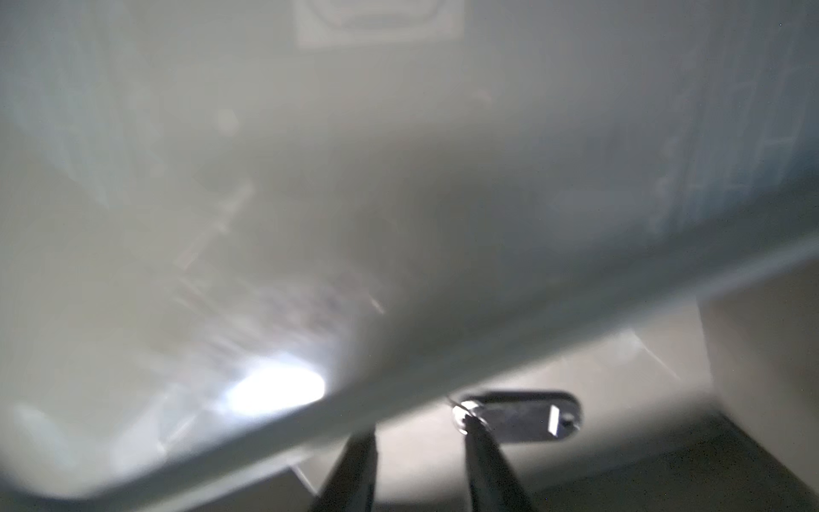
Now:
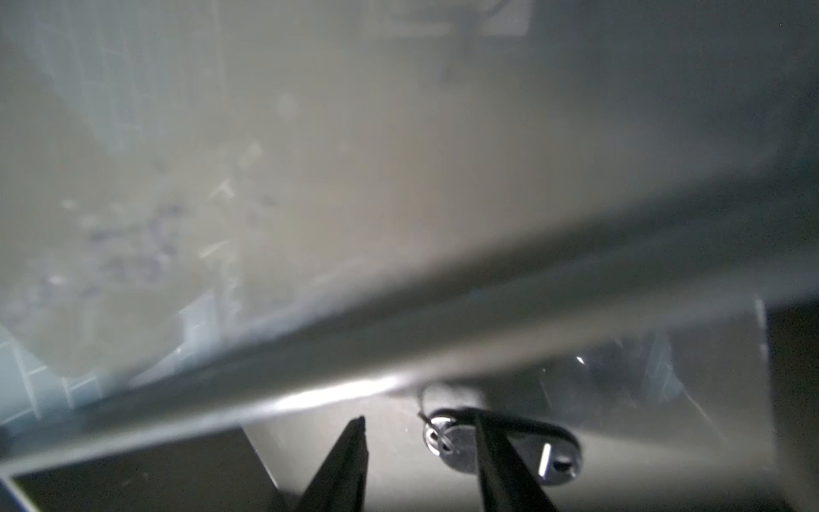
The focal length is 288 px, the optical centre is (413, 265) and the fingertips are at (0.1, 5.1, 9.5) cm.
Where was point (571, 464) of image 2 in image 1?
[574, 419]
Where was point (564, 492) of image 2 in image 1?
[572, 442]
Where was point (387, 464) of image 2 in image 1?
[424, 453]
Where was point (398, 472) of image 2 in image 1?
[434, 458]
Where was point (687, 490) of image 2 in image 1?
[660, 417]
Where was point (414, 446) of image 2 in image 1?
[446, 433]
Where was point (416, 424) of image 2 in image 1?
[447, 414]
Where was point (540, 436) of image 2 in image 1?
[547, 401]
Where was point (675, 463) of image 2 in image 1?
[647, 402]
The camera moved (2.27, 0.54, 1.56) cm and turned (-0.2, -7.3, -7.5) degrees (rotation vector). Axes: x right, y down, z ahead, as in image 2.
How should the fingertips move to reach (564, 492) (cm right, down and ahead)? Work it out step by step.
In image 1: (572, 442)
Lens distortion: small
Without the rotation = (572, 442) rotated by (0.2, 7.3, 7.5) degrees = (596, 478)
Parallax in x = 596 - 564 = 32 px
Pixels from centre = 596 - 413 = 183 px
Depth = (focal length * move right - pixels from centre * move ahead) / parallax = (288 * 2.27 - 183 * 1.56) / 32 = (653.76 - 285.48) / 32 = 368.28 / 32 = 11.5 cm
Right of the camera ~ 6.0 cm
Down from the camera ~ 8.5 cm
Offset = (right, down, depth) - fingertips = (6.0, 8.5, 11.5) - (0.1, 5.1, 9.5) = (5.9, 3.4, 2.0) cm
Between the fingers? no
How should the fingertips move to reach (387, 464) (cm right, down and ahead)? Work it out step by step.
In image 1: (424, 453)
Lens distortion: small
Without the rotation = (424, 453) rotated by (0.2, 7.3, 7.5) degrees = (436, 455)
Parallax in x = 436 - 387 = 49 px
Pixels from centre = 436 - 413 = 23 px
Depth = (focal length * move right - pixels from centre * move ahead) / parallax = (288 * 2.27 - 23 * 1.56) / 49 = (653.76 - 35.88) / 49 = 617.88 / 49 = 12.6 cm
Right of the camera ~ -1.1 cm
Down from the camera ~ 8.1 cm
Offset = (right, down, depth) - fingertips = (-1.1, 8.1, 12.6) - (0.1, 5.1, 9.5) = (-1.2, 3.0, 3.1) cm
Between the fingers? no
